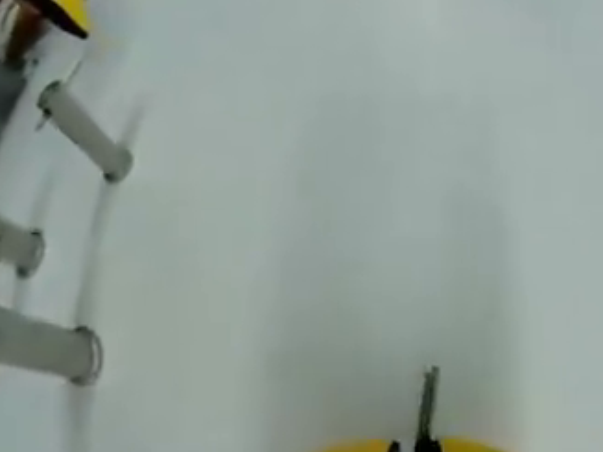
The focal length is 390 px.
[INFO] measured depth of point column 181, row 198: 17.2 cm
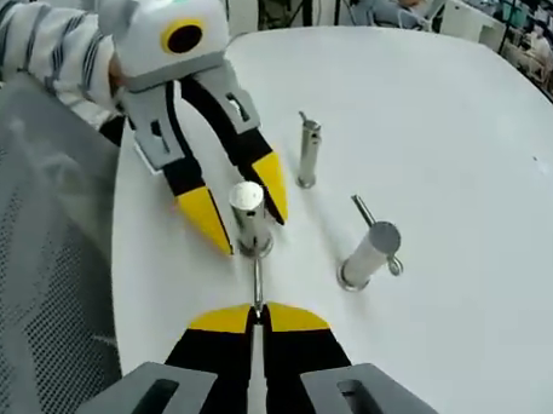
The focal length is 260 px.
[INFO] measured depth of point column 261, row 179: 17.0 cm
